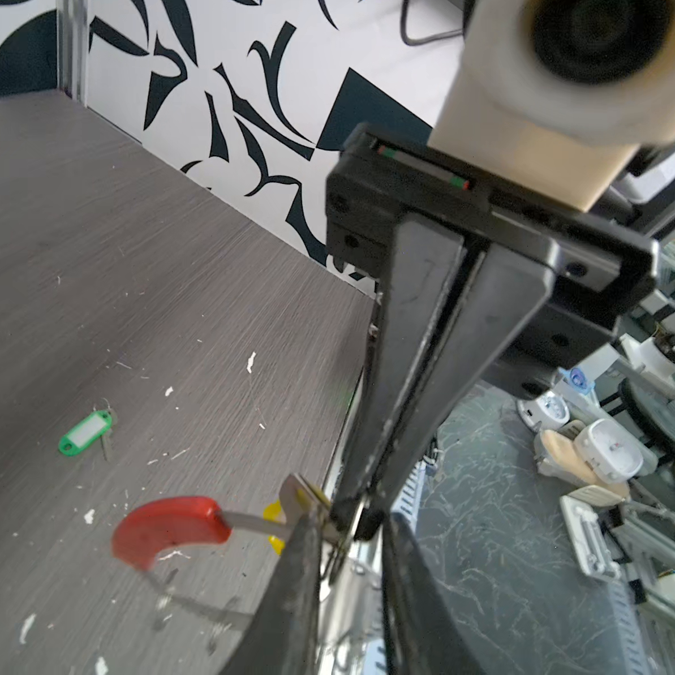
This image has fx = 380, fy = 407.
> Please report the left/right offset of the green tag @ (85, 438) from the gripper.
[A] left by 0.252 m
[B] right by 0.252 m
[A] left by 0.252 m
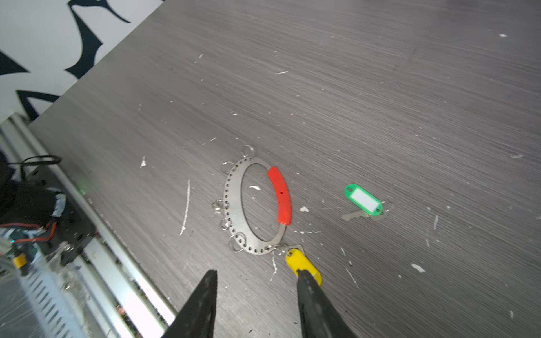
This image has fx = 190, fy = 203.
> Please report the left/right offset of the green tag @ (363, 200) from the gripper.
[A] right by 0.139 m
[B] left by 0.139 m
[A] right by 0.139 m
